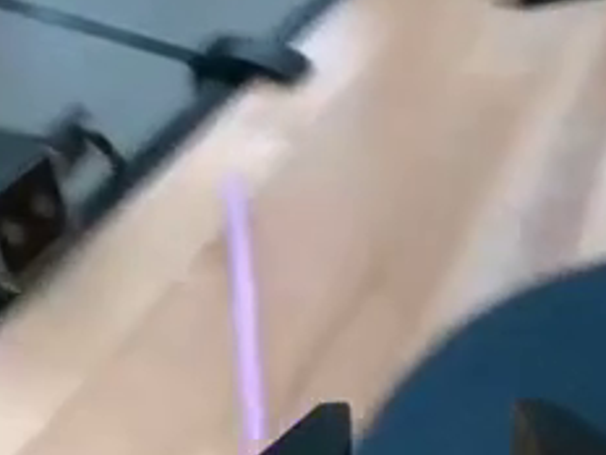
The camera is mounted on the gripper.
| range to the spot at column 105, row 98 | 2.054 meters |
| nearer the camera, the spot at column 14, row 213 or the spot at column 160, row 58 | the spot at column 14, row 213 |
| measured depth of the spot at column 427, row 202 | 0.382 meters |
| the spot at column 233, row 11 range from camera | 2.432 meters |
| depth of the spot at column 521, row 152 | 0.415 meters |
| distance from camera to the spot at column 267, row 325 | 0.317 meters |
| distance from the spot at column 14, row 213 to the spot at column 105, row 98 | 1.806 meters |
